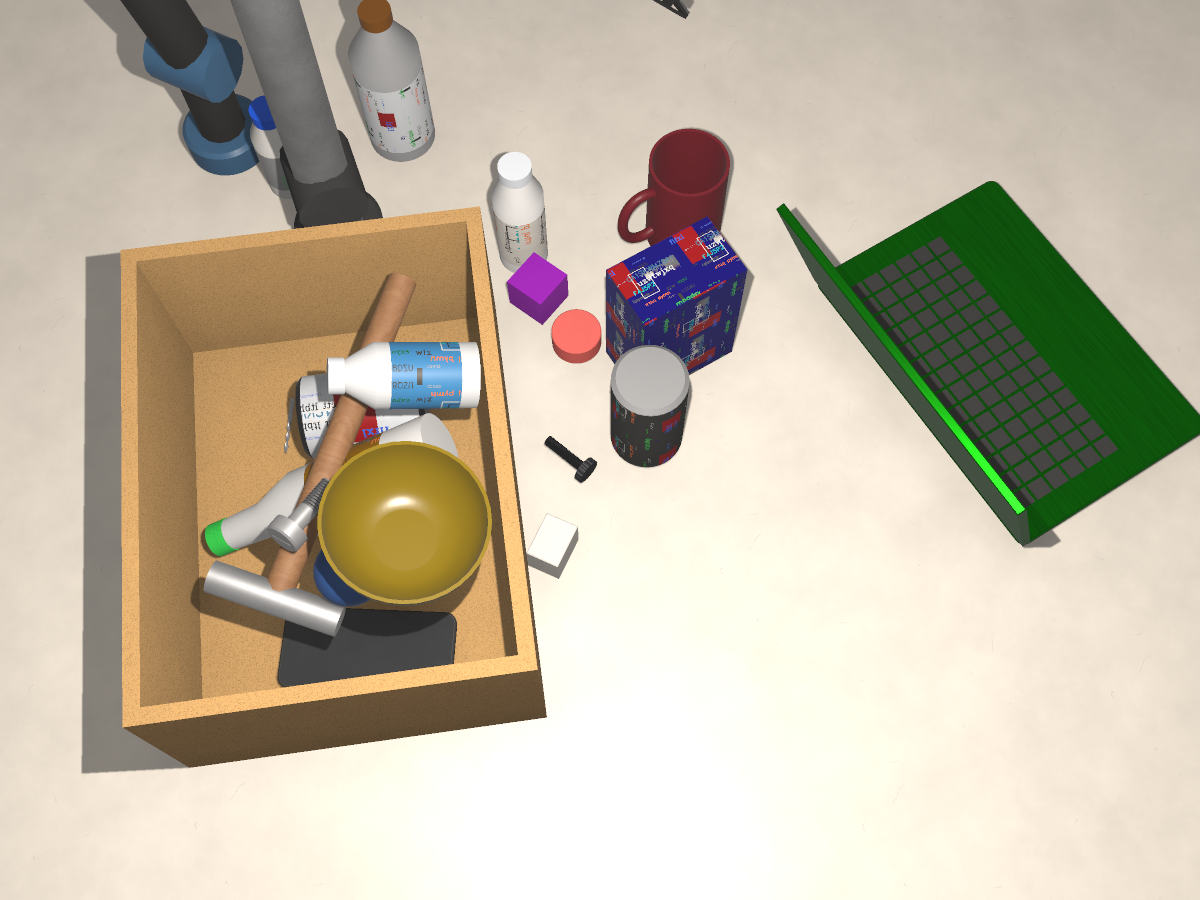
> i need the depth for the phone located at (367,646)
115.5 centimeters
> Is the bottle located at (391,84) less than 60 centimeters from the camera? Yes or no?
no
> Can you tell how far the bowl located at (404,523) is from the camera?
107.9 centimeters
> How far is the surface at (1014,515) from me, looking through this camera?
103.4 centimeters
> I need the actual distance from the bowl located at (404,523) to the phone located at (367,646), not the on-screen one.
14.0 centimeters
> Does the camera see the surface at (145,513) at a greater distance than the surface at (1053,307)? Yes or no?
no
